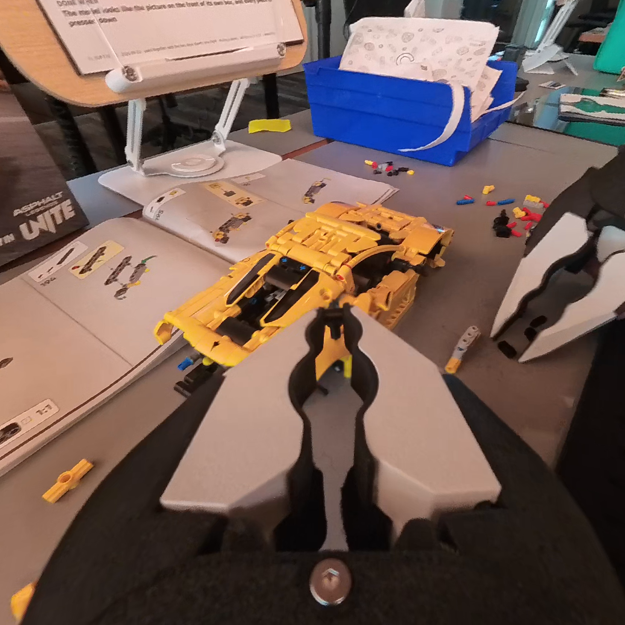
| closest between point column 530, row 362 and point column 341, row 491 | point column 341, row 491 |
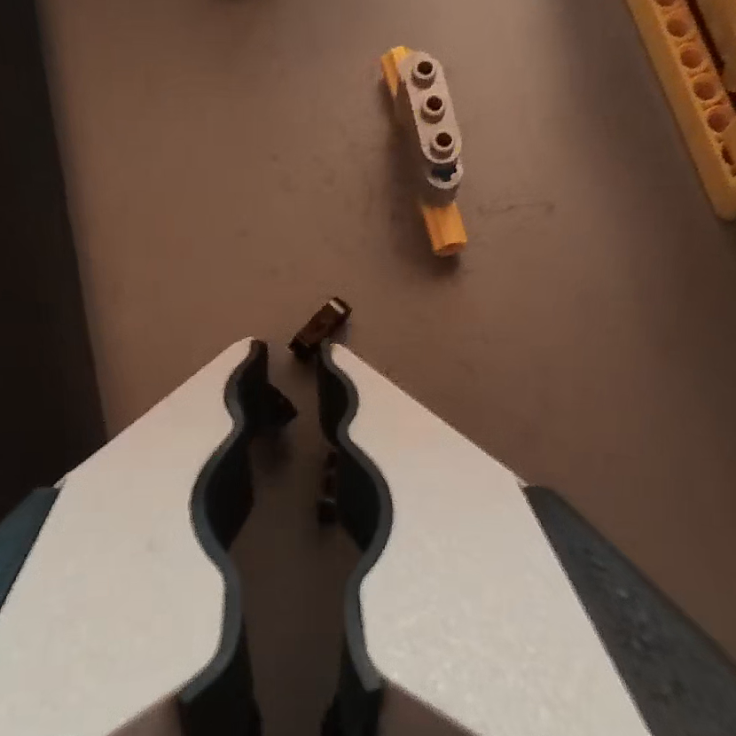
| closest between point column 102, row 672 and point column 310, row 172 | point column 102, row 672 |
